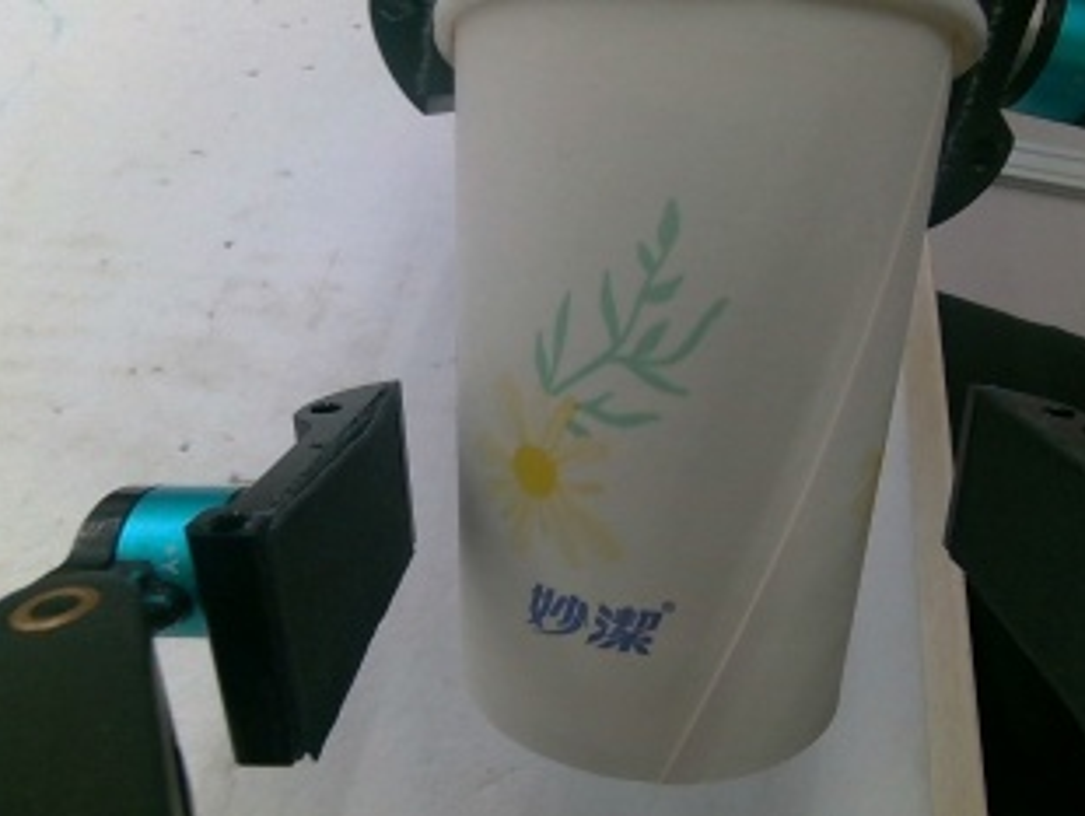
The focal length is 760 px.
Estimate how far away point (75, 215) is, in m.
0.232
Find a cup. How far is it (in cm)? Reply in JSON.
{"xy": [694, 383], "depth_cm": 7.3}
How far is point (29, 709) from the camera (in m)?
0.053
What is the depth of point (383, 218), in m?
0.232
